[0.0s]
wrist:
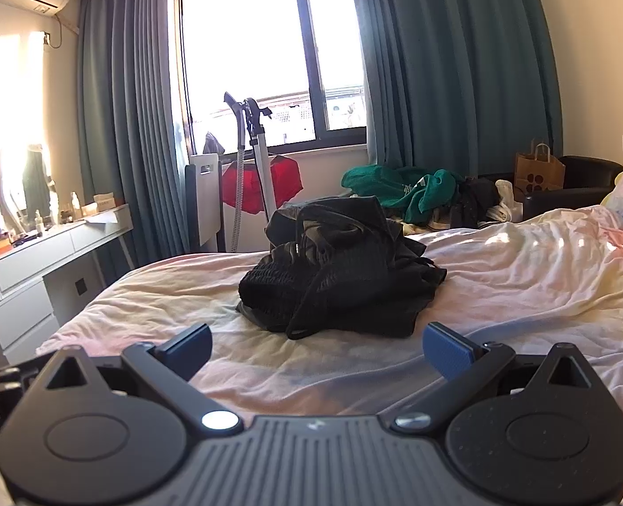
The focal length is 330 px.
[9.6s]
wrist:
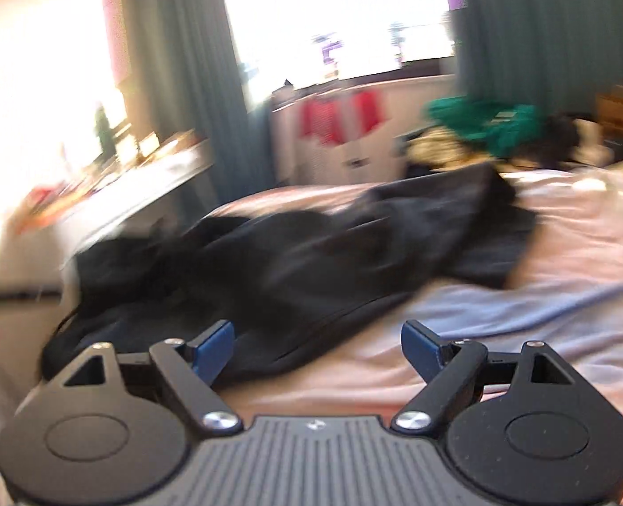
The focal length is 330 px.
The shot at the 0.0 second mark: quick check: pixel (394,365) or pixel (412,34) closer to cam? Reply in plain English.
I'd say pixel (394,365).

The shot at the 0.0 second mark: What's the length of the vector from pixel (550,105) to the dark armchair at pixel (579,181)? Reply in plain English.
It comes to 0.60 metres.

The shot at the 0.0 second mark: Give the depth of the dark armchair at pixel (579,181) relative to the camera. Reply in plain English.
The camera is 1.36 metres from the dark armchair at pixel (579,181).

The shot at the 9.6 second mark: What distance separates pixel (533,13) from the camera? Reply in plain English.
Close to 1.06 metres.

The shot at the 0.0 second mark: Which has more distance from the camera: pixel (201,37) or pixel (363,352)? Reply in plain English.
Pixel (201,37), it's more distant.

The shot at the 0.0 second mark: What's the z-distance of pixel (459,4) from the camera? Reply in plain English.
Estimated at 1.45 metres.

